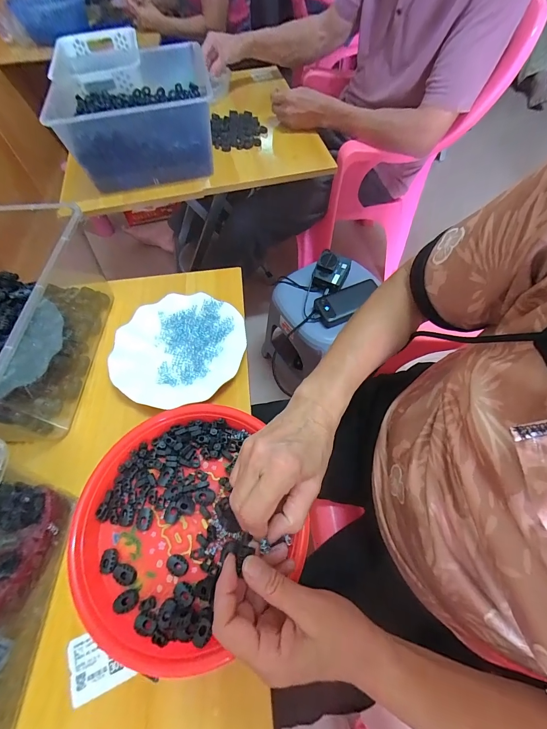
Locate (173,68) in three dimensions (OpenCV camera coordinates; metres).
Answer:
(-0.232, -0.689, 0.730)

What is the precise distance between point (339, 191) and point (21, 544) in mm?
908

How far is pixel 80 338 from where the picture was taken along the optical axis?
0.466 metres

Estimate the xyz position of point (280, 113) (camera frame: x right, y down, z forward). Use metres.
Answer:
(0.017, -0.596, 0.742)

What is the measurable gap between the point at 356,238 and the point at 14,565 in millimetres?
1459

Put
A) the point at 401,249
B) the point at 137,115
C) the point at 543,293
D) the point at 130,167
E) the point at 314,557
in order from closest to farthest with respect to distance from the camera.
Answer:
the point at 543,293, the point at 314,557, the point at 137,115, the point at 130,167, the point at 401,249

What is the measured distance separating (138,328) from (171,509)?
0.261 meters

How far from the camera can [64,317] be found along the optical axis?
0.473 metres

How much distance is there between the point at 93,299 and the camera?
19.76 inches

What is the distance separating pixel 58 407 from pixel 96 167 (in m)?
0.486

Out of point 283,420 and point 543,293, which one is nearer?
point 543,293

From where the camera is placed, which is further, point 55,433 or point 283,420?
point 55,433

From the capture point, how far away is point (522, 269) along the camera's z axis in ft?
0.704

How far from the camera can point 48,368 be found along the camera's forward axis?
0.413m

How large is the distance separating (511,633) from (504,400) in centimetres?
19.6

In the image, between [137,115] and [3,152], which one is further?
[3,152]

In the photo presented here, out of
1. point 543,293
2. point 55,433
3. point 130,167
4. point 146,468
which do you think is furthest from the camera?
point 130,167

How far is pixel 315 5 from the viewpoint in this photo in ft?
4.614

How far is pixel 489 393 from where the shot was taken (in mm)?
235

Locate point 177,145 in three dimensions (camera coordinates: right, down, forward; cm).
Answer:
(-18.7, -42.9, 61.3)

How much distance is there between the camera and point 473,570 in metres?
0.270

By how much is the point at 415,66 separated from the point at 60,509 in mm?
1086

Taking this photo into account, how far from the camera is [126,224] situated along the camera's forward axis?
49.59 inches
